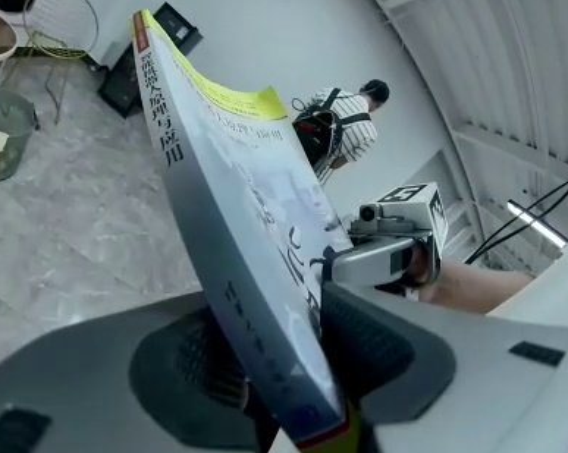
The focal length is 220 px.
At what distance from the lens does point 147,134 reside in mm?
1831

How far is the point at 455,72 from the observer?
174.9cm

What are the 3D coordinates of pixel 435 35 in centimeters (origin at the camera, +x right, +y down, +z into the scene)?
(165.3, -196.9, 152.5)

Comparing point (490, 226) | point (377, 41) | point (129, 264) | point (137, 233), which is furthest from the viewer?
point (490, 226)

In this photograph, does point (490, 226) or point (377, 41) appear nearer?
point (377, 41)

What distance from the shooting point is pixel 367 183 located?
9.601 ft

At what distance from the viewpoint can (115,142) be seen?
1.42 m

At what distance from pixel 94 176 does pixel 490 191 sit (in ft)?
17.05

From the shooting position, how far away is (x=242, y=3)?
1.45 m

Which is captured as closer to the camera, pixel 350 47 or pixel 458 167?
pixel 350 47

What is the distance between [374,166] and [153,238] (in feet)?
8.78

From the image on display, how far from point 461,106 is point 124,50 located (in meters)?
4.09

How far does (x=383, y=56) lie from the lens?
191.3cm

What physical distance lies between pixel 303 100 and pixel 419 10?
5.362 ft

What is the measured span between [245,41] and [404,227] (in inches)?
94.39

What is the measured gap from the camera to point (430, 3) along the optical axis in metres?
1.19

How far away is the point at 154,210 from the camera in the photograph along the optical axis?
1434 mm

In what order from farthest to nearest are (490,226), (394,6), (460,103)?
(490,226) → (460,103) → (394,6)

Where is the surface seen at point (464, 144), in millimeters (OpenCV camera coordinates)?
(2713, -1113, 2587)

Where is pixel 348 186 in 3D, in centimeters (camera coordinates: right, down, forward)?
(88.0, -52.3, 290.4)

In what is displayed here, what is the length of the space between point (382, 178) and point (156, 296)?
293.6 cm

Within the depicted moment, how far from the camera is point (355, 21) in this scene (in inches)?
65.19

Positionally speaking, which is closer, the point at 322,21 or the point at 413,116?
the point at 322,21
